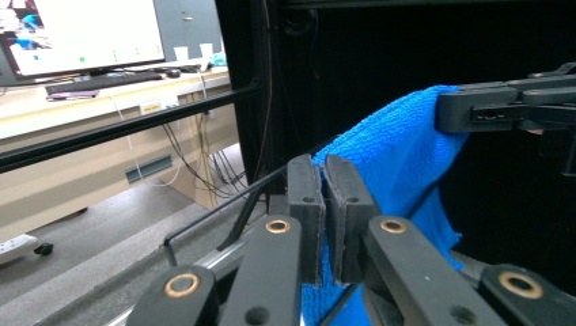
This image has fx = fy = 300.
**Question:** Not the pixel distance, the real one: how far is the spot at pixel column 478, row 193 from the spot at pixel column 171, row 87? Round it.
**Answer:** 1.3 metres.

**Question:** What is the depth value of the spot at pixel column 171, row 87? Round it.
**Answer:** 1.3 metres.

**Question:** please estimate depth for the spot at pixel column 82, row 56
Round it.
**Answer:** 1.3 metres.

